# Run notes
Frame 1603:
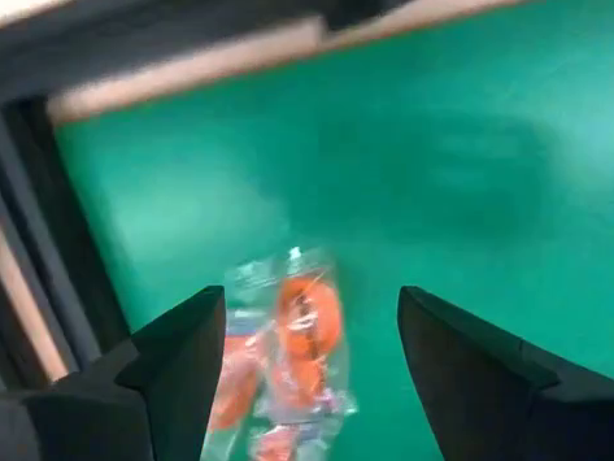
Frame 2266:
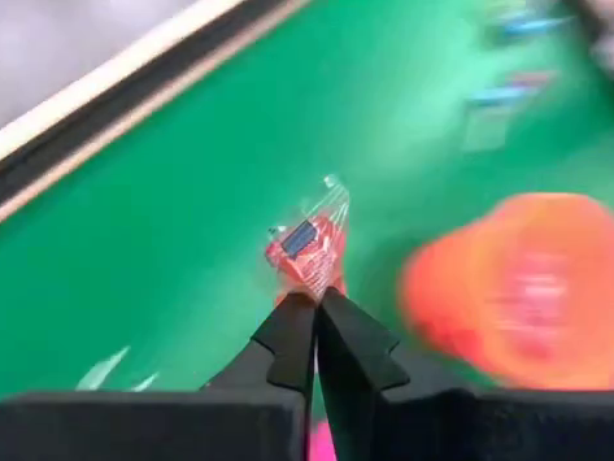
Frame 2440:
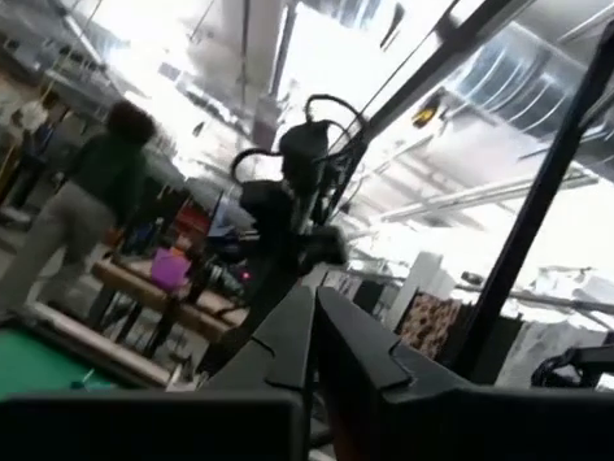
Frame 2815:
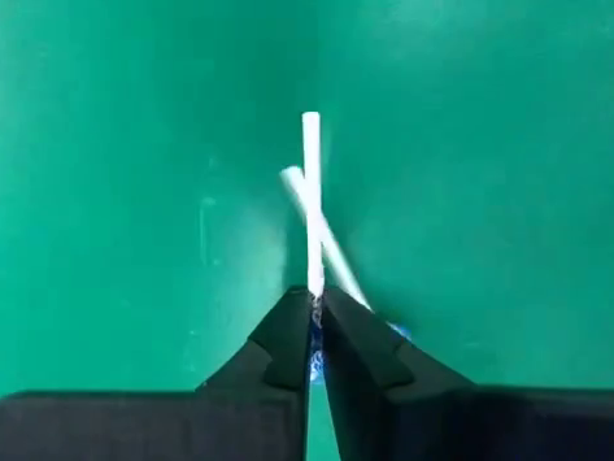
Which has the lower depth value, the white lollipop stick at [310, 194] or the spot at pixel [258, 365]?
The spot at pixel [258, 365], it seems.
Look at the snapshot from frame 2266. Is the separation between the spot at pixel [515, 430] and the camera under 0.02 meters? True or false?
False.
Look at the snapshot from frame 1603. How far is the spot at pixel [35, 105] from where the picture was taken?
Close to 0.132 meters.
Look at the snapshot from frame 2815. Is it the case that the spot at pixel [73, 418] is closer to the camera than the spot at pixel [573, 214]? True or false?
True.
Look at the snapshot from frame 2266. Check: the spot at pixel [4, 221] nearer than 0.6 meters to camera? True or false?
True.
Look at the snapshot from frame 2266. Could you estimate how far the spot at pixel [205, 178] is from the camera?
About 0.343 meters from the camera.
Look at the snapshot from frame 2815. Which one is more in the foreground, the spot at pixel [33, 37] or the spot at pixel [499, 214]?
Looks like the spot at pixel [33, 37].
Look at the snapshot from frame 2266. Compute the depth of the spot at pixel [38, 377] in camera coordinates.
I'd estimate 0.273 meters.
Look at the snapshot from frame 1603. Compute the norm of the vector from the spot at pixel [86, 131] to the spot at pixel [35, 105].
approx 0.018 meters
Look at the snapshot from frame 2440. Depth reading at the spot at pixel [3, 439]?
Roughly 0.034 meters.
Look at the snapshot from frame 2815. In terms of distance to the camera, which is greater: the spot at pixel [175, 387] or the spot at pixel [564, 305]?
The spot at pixel [175, 387] is farther.
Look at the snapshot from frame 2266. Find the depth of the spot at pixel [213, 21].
Depth: 0.357 meters.
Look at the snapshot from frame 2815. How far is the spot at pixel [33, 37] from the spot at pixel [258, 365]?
Around 0.083 meters.
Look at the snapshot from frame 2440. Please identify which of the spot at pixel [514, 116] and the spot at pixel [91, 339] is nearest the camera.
The spot at pixel [91, 339] sits closer.
